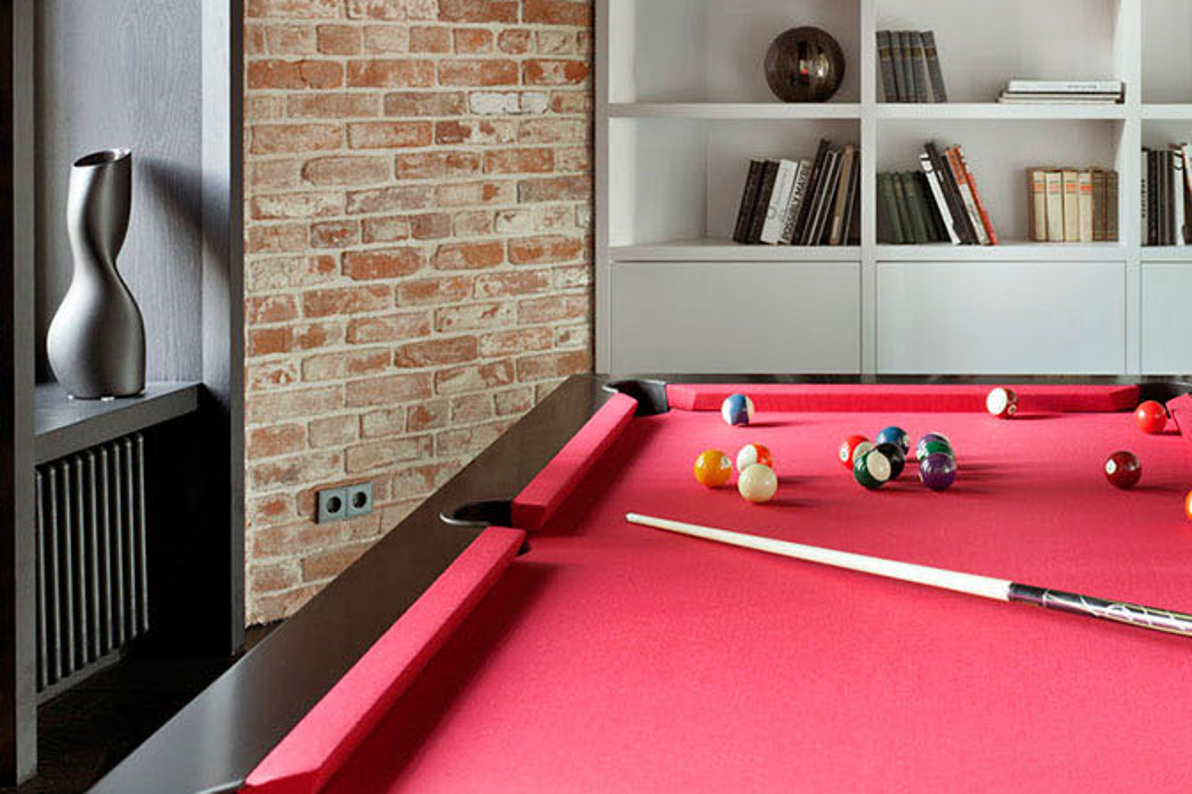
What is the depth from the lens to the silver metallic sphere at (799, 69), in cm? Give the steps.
Opposite edges: (763, 64), (845, 64)
Actual size across the view: about 22.9 cm
Apparent size = 845 - 763 = 82 px
Focal length: about 1720 px
Distance from the camera = focal length * actual size / apparent size = 1720 * 22.9 / 82 = 480.3 cm
